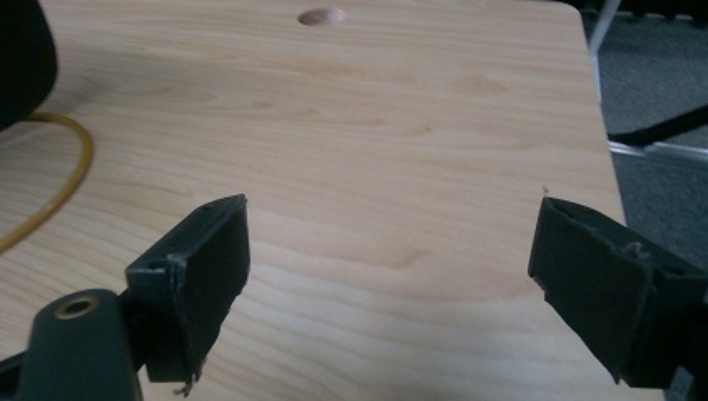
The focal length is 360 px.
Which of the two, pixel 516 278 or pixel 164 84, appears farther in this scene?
pixel 164 84

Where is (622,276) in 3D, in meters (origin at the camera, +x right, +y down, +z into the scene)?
(0.050, 0.014, 0.067)

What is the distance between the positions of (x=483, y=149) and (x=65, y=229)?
0.795 feet

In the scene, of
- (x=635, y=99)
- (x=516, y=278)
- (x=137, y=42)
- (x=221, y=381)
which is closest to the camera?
(x=221, y=381)

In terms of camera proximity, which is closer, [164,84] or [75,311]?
[75,311]

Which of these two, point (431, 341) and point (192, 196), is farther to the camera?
point (192, 196)

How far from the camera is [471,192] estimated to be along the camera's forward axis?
7.83 inches

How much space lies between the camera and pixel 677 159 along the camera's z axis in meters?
1.018

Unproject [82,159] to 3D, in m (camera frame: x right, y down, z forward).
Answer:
(-0.176, -0.026, 0.234)

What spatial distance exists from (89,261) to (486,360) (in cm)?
19.1

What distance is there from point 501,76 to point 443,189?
13.6 cm

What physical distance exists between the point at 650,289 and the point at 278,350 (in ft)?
0.414

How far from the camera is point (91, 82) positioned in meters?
0.309

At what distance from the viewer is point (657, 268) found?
6.2cm

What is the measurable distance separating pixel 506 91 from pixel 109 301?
274mm

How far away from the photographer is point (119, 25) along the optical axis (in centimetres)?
39.3

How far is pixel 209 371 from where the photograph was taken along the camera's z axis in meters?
0.142

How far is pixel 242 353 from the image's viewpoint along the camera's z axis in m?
0.146

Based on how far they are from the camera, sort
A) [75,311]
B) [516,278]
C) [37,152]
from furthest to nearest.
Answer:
[37,152]
[516,278]
[75,311]

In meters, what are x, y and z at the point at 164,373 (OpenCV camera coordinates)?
(-0.036, 0.033, 0.068)

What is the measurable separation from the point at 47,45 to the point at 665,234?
1147 mm

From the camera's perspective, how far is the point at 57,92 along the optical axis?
0.300m

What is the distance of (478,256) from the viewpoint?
0.172 metres
